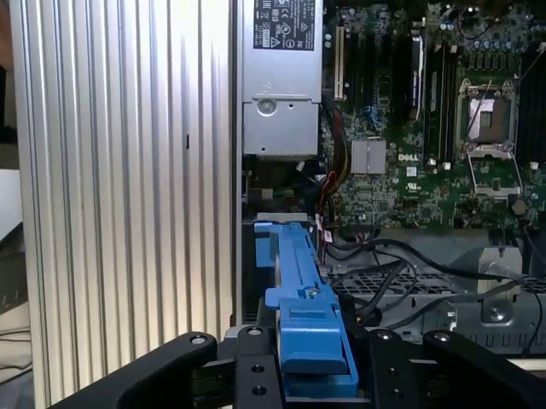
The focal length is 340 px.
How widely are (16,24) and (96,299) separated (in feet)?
1.274

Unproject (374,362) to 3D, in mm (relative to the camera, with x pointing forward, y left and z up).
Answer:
(93, -28, -42)

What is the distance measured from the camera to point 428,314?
369 millimetres

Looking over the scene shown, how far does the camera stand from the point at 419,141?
0.441 metres

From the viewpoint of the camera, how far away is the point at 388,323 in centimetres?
37.0

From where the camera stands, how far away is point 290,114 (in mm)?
288

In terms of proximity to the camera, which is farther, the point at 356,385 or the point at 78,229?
the point at 78,229

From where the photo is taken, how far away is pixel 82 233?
0.466m

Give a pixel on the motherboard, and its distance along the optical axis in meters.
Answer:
(444, 128), 0.436 meters

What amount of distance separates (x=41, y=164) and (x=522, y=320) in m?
0.630

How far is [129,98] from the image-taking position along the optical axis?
456 millimetres

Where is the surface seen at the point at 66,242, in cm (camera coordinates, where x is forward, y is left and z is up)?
(46.6, 28.7, -4.6)

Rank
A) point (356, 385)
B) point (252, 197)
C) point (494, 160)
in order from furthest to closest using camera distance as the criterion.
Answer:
point (494, 160) > point (252, 197) > point (356, 385)

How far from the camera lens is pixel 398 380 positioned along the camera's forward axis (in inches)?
3.33

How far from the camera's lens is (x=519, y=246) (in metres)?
0.471

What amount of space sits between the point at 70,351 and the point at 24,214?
0.675 ft

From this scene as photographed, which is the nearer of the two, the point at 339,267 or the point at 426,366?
the point at 426,366

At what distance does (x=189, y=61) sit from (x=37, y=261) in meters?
0.350
